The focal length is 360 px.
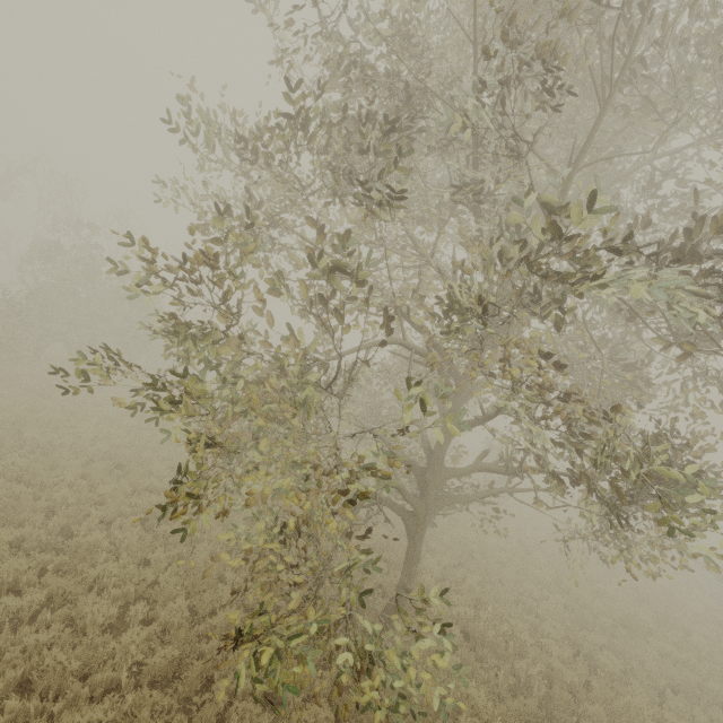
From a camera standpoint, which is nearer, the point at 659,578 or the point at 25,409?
the point at 25,409

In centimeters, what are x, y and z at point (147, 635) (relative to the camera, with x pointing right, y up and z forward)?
(-402, -514, 678)

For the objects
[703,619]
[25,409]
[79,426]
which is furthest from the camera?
[703,619]

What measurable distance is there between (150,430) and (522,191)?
16.2m

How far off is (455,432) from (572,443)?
2576mm

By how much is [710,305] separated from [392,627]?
29.4 feet

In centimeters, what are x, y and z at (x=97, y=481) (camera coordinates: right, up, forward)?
(-779, -355, 1068)

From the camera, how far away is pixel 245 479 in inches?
161

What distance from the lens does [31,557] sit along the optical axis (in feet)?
25.3

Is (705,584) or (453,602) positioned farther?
(705,584)

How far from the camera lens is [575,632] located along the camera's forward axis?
36.6ft

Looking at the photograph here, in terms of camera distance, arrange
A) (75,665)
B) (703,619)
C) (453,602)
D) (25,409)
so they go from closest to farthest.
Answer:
1. (75,665)
2. (453,602)
3. (25,409)
4. (703,619)

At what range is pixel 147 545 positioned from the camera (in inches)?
343

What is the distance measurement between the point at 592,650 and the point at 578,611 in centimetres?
166

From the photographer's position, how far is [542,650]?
10.2 m

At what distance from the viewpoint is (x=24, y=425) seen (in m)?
12.4

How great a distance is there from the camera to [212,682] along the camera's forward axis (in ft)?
21.5

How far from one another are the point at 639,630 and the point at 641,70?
53.0 ft

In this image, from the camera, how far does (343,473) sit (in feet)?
12.8

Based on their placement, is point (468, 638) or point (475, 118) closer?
point (475, 118)

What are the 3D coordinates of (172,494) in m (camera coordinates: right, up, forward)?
(-1.83, -1.29, 3.50)

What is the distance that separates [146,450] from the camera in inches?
534

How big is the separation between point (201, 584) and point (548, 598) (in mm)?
11652
